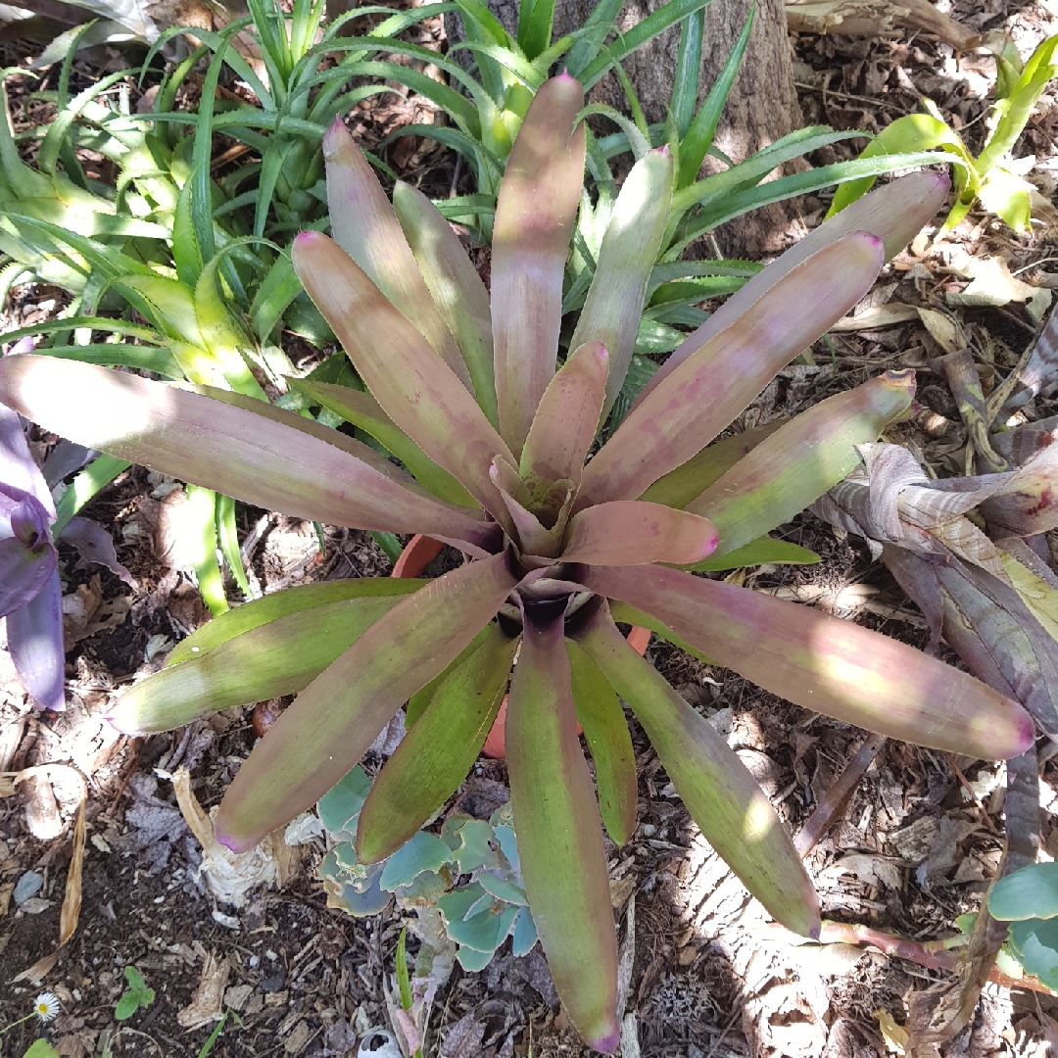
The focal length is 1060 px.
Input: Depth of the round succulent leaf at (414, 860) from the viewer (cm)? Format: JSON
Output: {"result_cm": 74.4}
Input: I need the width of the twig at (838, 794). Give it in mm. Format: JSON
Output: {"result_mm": 17}
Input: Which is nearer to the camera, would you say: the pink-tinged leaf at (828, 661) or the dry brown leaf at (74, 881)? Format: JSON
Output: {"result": "pink-tinged leaf"}
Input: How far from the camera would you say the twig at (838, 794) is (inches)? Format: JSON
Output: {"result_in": 31.9}
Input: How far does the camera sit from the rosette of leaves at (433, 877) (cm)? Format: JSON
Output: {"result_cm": 79.5}
